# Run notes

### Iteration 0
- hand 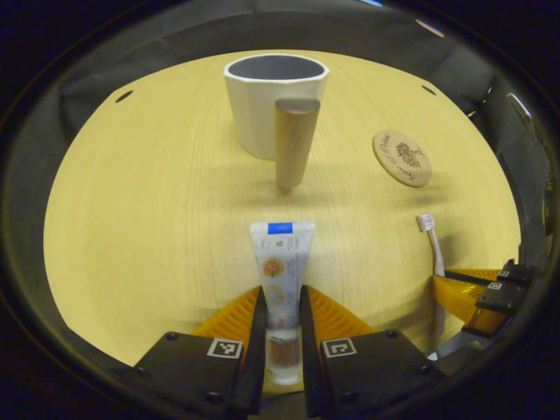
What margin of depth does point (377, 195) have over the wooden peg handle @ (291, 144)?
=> 7.1 cm

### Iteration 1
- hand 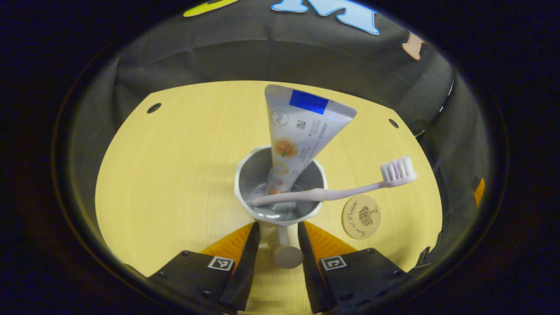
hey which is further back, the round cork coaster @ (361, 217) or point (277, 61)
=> Point (277, 61)
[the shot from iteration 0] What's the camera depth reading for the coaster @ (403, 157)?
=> 18.9 cm
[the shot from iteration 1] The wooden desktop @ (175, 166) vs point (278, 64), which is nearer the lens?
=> The wooden desktop @ (175, 166)
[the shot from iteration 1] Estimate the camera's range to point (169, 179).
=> 20.0 cm
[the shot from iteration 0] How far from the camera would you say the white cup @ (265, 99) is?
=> 10.7 cm
